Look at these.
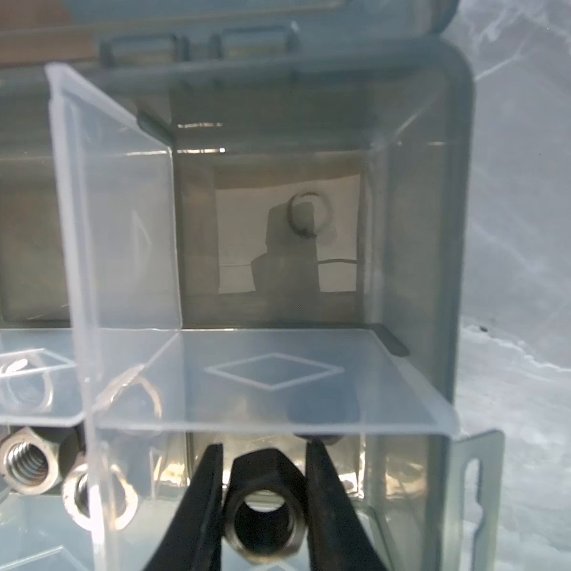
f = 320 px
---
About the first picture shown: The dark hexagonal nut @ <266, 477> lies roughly 16 millimetres from the fingertips.
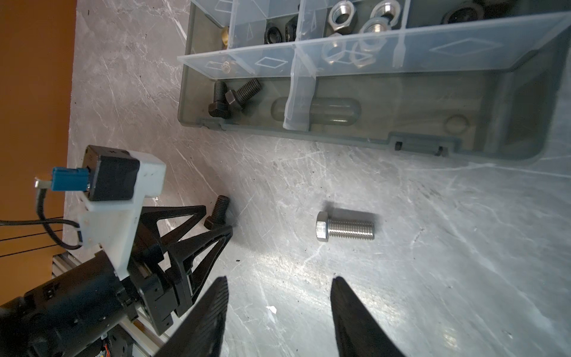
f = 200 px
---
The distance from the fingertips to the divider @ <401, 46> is 161 millimetres.
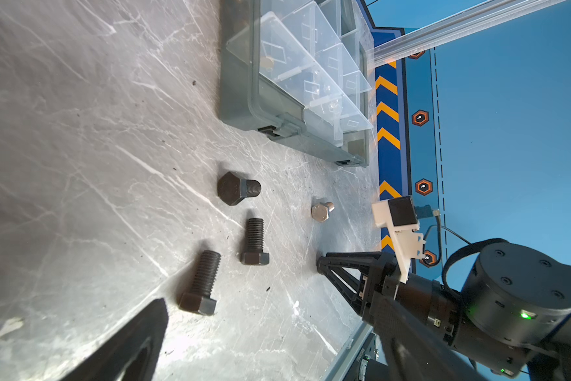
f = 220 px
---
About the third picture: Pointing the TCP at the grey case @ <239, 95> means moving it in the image up.
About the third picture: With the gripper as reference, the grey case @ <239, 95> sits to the left.
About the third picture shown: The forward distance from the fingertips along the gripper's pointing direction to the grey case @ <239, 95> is 118 millimetres.
